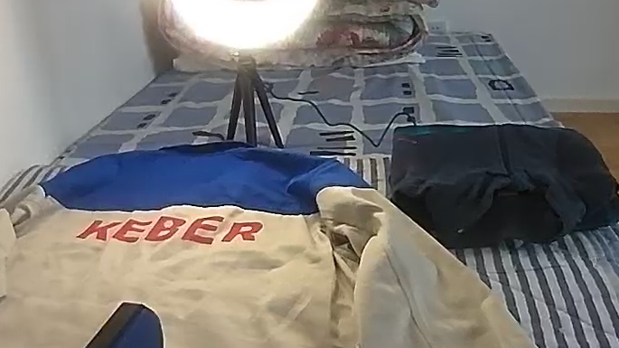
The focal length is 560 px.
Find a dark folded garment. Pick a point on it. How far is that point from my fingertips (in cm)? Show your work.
Where the fingertips would meet: at (386, 299), depth ≈ 12.9 cm
Dark folded garment: at (506, 182), depth ≈ 72.0 cm
Ahead = object depth − fingertip depth = 72.0 − 12.9 = 59.1 cm
Right of the fingertips ≈ 16.3 cm
Down from the fingertips ≈ 1.2 cm
Straight-line distance = √(ahead² + right² + down²) = √(59.1² + 16.3² + 1.2²) = 61.3 cm
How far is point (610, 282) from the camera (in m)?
0.611
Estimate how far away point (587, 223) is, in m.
0.703
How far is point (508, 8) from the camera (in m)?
1.943
